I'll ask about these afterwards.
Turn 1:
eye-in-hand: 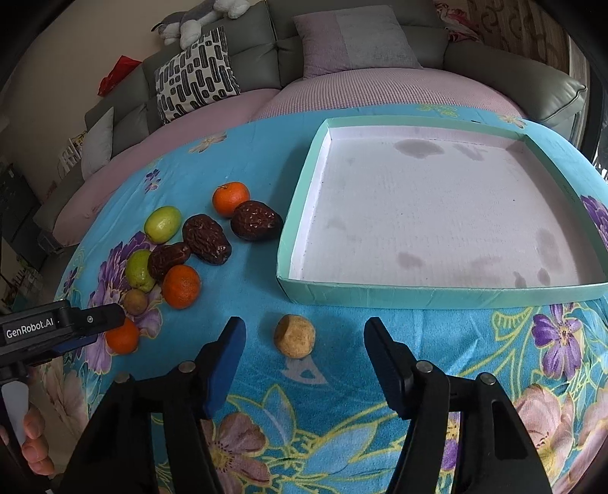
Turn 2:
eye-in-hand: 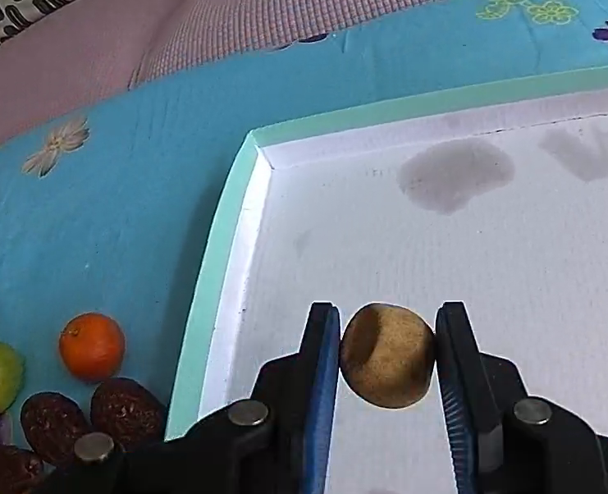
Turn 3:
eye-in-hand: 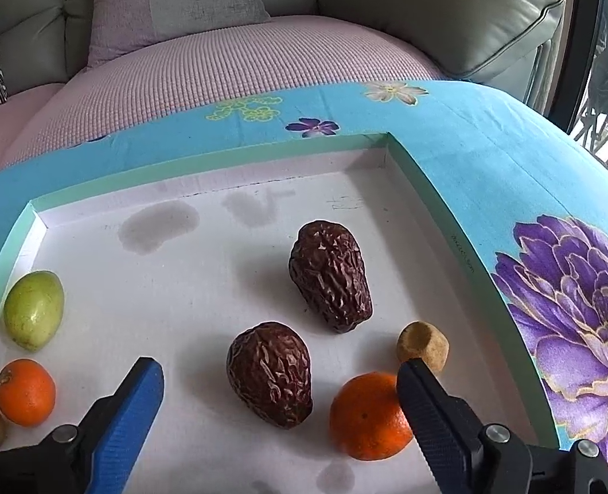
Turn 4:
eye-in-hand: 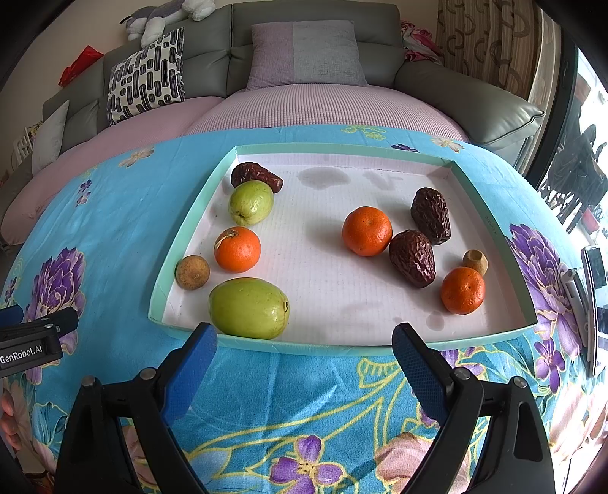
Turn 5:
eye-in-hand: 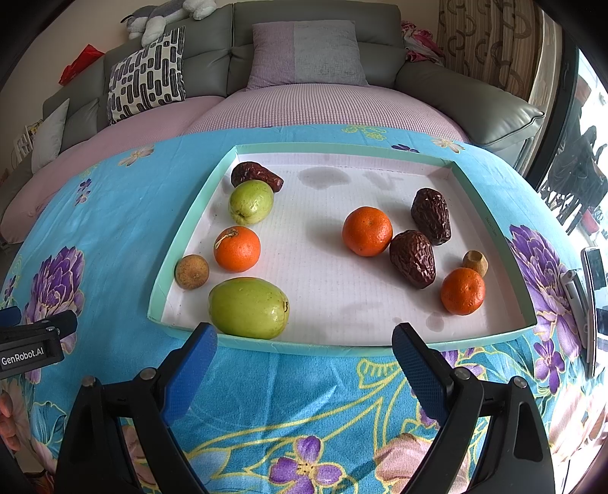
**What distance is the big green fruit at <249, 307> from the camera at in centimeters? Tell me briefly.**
The depth is 12.4 cm.

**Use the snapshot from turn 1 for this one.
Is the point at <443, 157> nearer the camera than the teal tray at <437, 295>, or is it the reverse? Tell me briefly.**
I'd say the teal tray at <437, 295>.

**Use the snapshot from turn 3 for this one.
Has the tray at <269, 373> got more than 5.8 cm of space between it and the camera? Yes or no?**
yes

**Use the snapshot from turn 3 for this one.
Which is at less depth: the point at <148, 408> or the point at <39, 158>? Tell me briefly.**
Looks like the point at <148, 408>.

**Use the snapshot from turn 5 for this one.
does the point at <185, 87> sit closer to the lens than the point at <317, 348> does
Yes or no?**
no

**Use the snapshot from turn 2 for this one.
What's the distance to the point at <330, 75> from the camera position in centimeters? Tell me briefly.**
Depth: 34.7 cm.

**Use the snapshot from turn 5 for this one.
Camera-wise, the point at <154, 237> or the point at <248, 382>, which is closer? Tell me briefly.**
The point at <248, 382>.

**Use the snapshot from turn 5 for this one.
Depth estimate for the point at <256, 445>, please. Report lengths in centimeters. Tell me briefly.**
Roughly 10.3 cm from the viewpoint.

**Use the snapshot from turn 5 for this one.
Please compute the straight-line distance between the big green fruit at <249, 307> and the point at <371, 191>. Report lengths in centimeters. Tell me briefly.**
About 18.5 cm.

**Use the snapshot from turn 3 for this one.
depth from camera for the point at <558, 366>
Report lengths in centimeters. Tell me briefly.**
Close to 15.1 cm.

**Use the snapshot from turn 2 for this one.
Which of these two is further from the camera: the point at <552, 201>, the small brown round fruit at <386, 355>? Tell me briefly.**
The point at <552, 201>, I'd say.

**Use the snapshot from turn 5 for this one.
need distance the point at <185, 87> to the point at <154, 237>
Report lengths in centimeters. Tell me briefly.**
Around 89.9 cm.

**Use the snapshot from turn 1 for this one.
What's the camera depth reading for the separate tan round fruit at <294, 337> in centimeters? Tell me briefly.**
Around 12.1 cm.

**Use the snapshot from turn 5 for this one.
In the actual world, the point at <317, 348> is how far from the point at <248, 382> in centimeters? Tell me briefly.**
approx 5.3 cm

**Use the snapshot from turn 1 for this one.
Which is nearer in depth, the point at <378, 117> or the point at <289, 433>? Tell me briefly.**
The point at <289, 433> is in front.

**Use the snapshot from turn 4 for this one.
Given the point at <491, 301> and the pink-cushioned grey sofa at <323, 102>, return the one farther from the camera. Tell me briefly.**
The pink-cushioned grey sofa at <323, 102> is deeper.

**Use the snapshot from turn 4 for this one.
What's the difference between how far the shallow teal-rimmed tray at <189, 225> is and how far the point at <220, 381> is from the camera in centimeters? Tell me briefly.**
Around 5.6 cm deeper.

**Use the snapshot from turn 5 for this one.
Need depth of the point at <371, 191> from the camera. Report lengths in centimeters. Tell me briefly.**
Looks like 23.9 cm.

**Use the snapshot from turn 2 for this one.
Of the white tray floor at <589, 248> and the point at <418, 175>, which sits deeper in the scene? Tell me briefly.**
The point at <418, 175> lies farther out.

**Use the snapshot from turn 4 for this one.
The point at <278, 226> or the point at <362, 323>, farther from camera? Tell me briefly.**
The point at <278, 226>, by depth.

